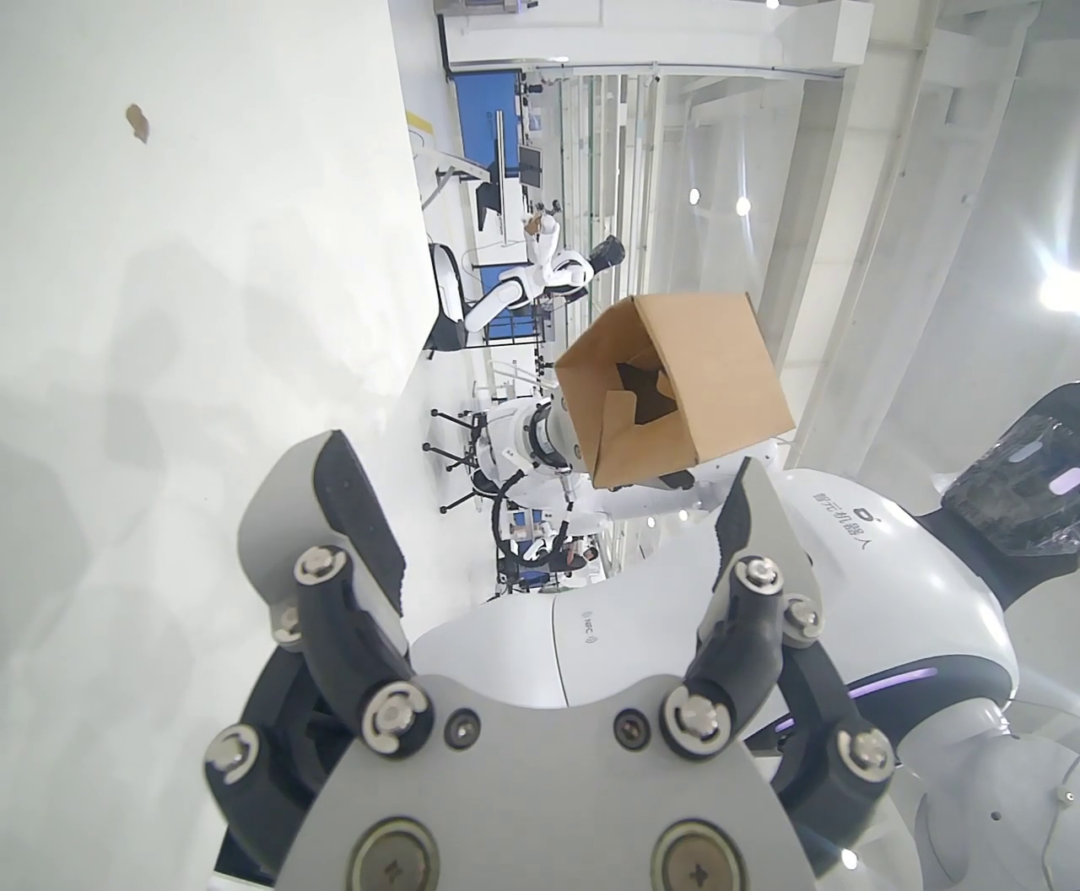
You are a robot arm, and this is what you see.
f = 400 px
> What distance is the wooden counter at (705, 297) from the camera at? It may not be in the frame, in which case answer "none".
none
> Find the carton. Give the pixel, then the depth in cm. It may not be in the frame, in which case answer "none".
(715, 371), 18.7 centimeters
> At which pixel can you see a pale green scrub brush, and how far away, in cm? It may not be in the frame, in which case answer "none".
none
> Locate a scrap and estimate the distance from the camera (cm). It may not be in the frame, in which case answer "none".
(136, 122), 13.8 centimeters
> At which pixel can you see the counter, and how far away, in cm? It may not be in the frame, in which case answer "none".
(212, 251), 18.0 centimeters
